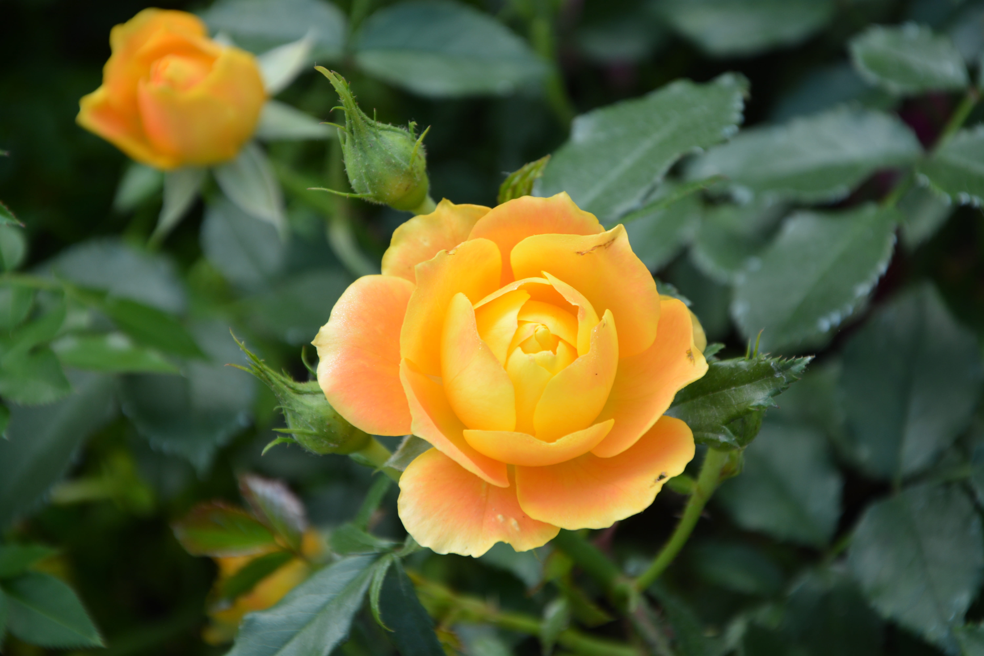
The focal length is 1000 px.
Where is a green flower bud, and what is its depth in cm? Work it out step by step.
Position in the image: (381, 156)
Edge pixels: (318, 66), (422, 211)
Size in the image = sqrt((422 - 318)^2 + (211 - 66)^2) = 178 px
True size: about 3.0 cm
Distance from the camera = focal length * true size / size in the image = 1000 * 3.0 / 178 = 16.9 cm
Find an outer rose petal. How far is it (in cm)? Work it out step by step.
Position in the image: (606, 480)
Edge pixels: (523, 509), (693, 446)
Size in the image = sqrt((693 - 523)^2 + (509 - 446)^2) = 181 px
True size: about 2.7 cm
Distance from the camera = focal length * true size / size in the image = 1000 * 2.7 / 181 = 14.9 cm
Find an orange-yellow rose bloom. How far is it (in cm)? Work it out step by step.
Position in the image: (515, 371)
Edge pixels: (358, 279), (680, 471)
Size in the image = sqrt((680 - 358)^2 + (471 - 279)^2) = 375 px
True size: about 5.7 cm
Distance from the camera = focal length * true size / size in the image = 1000 * 5.7 / 375 = 15.2 cm
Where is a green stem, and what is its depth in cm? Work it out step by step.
Position in the image: (688, 516)
Edge pixels: (640, 590), (724, 451)
Size in the image = sqrt((724 - 640)^2 + (590 - 451)^2) = 162 px
True size: about 2.8 cm
Distance from the camera = focal length * true size / size in the image = 1000 * 2.8 / 162 = 17.3 cm
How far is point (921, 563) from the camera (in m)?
0.20
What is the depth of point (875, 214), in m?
0.23
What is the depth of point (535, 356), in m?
0.15
